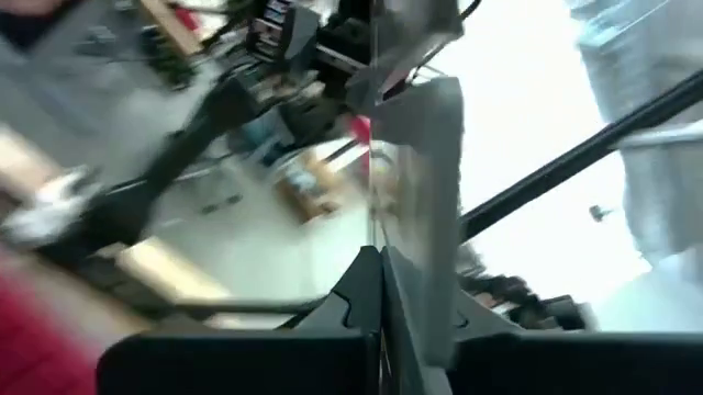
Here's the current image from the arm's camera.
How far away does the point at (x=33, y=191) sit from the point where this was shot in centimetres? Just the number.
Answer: 54.0
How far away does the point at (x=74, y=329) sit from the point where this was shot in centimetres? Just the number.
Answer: 49.5
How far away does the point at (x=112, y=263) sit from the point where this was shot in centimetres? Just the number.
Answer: 56.3
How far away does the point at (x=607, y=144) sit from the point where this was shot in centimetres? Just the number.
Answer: 53.9
